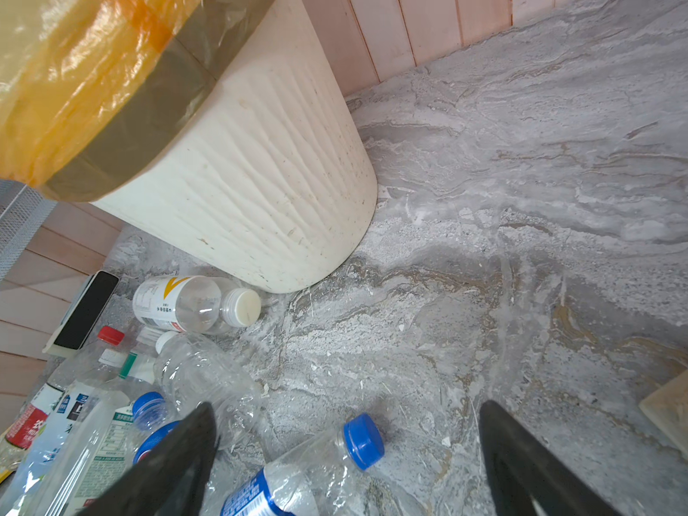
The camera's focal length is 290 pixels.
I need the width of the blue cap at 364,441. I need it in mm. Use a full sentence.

The width across the blue cap at 364,441 works out to 24 millimeters.

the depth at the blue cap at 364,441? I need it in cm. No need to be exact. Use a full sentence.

The estimated depth of the blue cap at 364,441 from the camera is 20 centimeters.

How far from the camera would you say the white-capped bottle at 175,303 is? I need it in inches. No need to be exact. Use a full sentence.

The white-capped bottle at 175,303 has a depth from the camera of 13 inches.

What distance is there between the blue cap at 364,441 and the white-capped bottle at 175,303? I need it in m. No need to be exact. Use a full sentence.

A straight line from the blue cap at 364,441 to the white-capped bottle at 175,303 would be 0.26 meters long.

